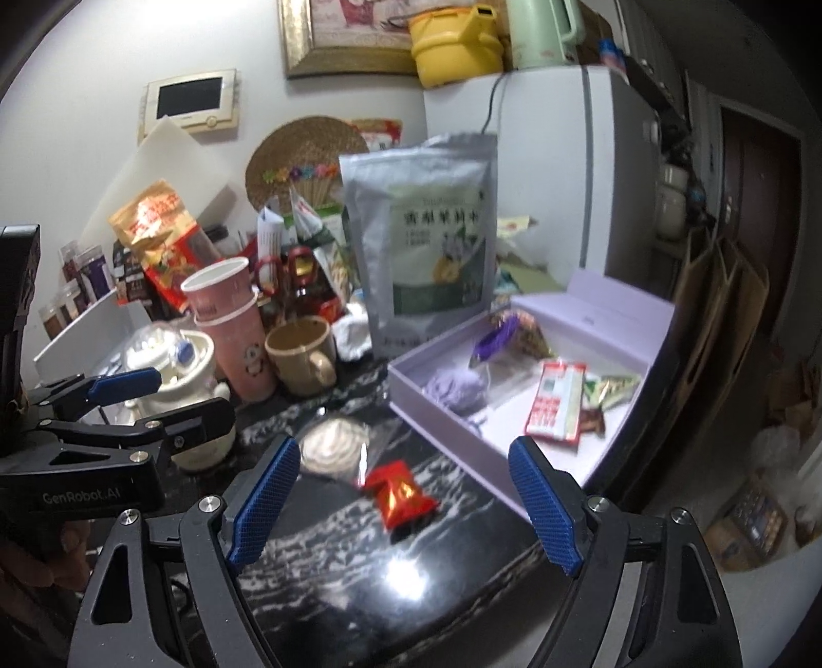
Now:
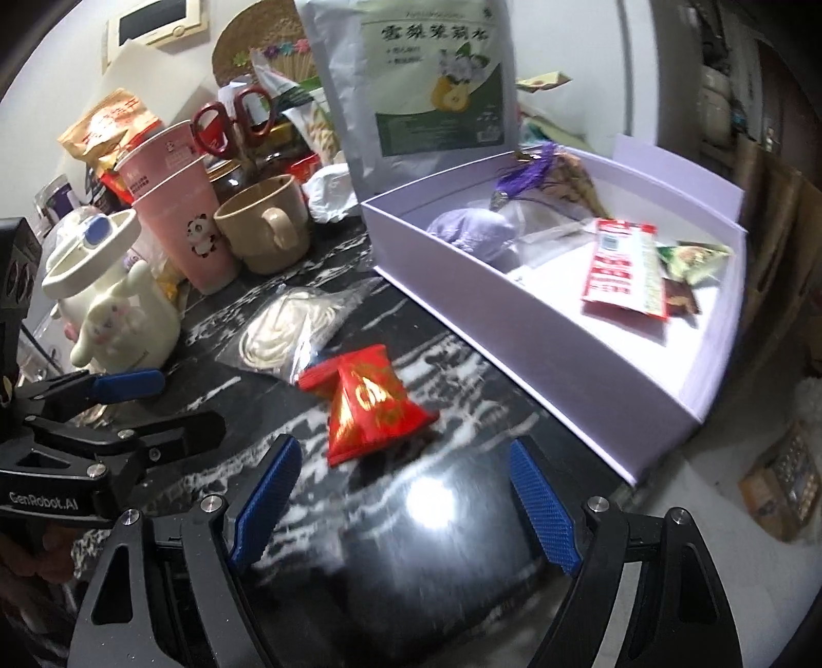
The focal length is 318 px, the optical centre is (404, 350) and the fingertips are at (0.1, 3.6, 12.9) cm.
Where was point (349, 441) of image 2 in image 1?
[395, 517]
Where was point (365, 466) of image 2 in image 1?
[399, 531]
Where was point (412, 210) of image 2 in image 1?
[416, 366]
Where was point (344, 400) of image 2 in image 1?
[391, 496]
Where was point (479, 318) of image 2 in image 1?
[461, 449]
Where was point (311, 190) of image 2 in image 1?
[339, 334]
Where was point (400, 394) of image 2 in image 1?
[419, 490]
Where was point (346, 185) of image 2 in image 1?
[364, 330]
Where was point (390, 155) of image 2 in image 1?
[400, 315]
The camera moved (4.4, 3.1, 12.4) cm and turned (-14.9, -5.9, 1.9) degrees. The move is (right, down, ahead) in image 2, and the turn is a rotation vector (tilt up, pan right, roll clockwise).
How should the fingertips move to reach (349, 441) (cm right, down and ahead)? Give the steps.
Match in image 1: (395, 517)
Lens distortion: noticeable, but triangulation still works here
Without the rotation = (395, 517) rotated by (14.9, 5.9, -1.9) degrees = (431, 422)
Shift in x = 431 - 349 = 82 px
Pixels from centre = 431 - 404 = 27 px
Depth = (focal length * move right - pixels from centre * move ahead) / shift = (318 * 4.4 - 27 * 12.4) / 82 = (1399.2 - 334.8) / 82 = 1064.4 / 82 = 13.0 cm
Right of the camera = (x - centre x) * depth / focal length = (349 - 404) * 13.0 / 318 = -2.2 cm
Down from the camera = (y - centre y) * depth / focal length = (441 - 350) * 13.0 / 318 = 3.7 cm
From the fingertips = (right, down, depth) - fingertips = (-2.2, 3.7, 13.0) - (0.1, 3.6, 12.9) = (-2.3, 0.1, 0.1) cm
Between the fingers? maybe
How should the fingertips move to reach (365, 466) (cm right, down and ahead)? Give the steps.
Match in image 1: (399, 531)
Lens distortion: noticeable, but triangulation still works here
Without the rotation = (399, 531) rotated by (14.9, 5.9, -1.9) degrees = (435, 434)
Shift in x = 435 - 365 = 70 px
Pixels from centre = 435 - 404 = 31 px
Depth = (focal length * move right - pixels from centre * move ahead) / shift = (318 * 4.4 - 31 * 12.4) / 70 = (1399.2 - 384.4) / 70 = 1014.8 / 70 = 14.5 cm
Right of the camera: about -1.9 cm
Down from the camera: about 5.6 cm
From the fingertips = (right, down, depth) - fingertips = (-1.9, 5.6, 14.5) - (0.1, 3.6, 12.9) = (-2.0, 2.0, 1.6) cm
Between the fingers? no
